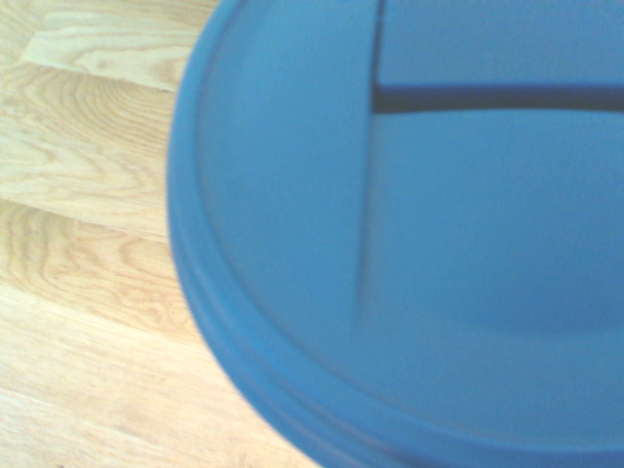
Q: Which is further into the scene, the spot at pixel (136, 59) or the spot at pixel (46, 266)?
A: the spot at pixel (136, 59)
Q: What's the camera's distance to the spot at pixel (103, 403)?
A: 0.313 m
Q: What's the 3D distance the spot at pixel (46, 266) to the spot at pixel (117, 50)?
A: 0.165 m
Q: Check: the spot at pixel (117, 50) nearer than 0.8 m to camera?
A: yes
Q: For the log: distance between the spot at pixel (103, 403) and the spot at pixel (136, 59)?
A: 0.235 m
Q: What's the range from the camera to the spot at pixel (103, 61)?
A: 0.418 m
Q: The spot at pixel (80, 86) is how far from the camera?
A: 0.411 m
